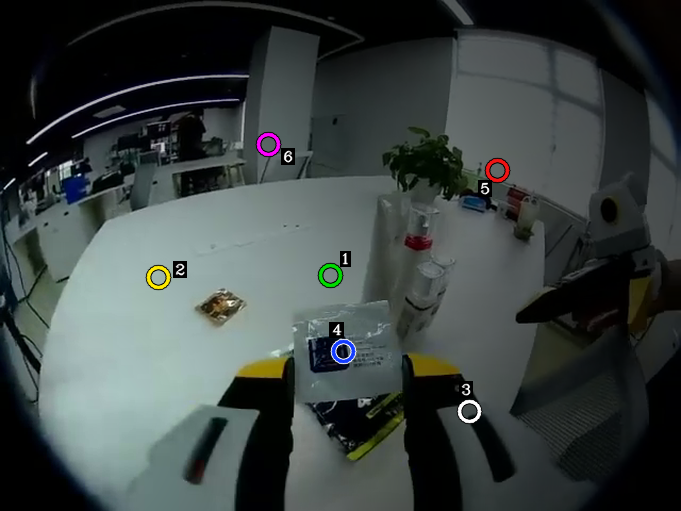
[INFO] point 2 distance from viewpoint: 0.33 meters
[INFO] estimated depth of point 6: 2.46 meters
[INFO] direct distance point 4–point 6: 2.91 meters
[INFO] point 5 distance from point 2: 2.59 meters
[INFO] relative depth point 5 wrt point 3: 1.75 meters
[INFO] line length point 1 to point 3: 0.37 meters
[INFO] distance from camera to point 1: 0.41 meters
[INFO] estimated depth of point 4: 0.12 meters
